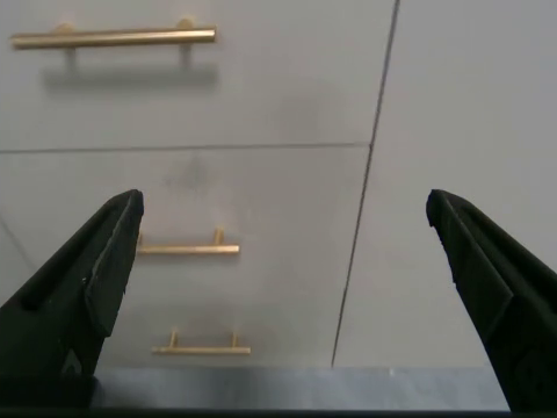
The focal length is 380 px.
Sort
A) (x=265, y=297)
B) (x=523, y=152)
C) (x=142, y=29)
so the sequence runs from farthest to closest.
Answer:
(x=265, y=297), (x=523, y=152), (x=142, y=29)

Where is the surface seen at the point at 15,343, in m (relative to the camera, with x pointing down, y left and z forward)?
(0.024, 0.047, 0.065)

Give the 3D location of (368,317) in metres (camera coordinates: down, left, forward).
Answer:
(0.171, -0.141, 0.604)

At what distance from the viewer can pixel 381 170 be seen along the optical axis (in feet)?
1.289

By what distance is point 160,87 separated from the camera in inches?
12.34

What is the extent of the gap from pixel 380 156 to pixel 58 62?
0.297 meters

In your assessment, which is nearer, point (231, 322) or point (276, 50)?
point (276, 50)

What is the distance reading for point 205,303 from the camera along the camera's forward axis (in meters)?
0.552

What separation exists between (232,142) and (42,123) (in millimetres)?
172

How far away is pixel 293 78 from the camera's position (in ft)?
1.041

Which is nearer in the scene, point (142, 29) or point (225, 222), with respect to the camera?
point (142, 29)

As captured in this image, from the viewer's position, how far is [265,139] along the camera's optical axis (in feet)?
1.173

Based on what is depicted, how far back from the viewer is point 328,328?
61.7 cm

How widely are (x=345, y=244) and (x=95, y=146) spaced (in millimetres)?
301

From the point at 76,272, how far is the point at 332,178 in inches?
13.11

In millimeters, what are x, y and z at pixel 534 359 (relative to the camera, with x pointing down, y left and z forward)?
(30, -52, 79)

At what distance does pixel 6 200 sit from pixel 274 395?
1.793 ft

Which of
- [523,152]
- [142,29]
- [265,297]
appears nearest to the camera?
[142,29]

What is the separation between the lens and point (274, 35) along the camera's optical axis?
0.291 metres

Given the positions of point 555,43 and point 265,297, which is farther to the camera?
point 265,297

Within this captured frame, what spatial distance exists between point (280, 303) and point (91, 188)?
1.017 ft

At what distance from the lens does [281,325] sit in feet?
1.987

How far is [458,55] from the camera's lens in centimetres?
31.2
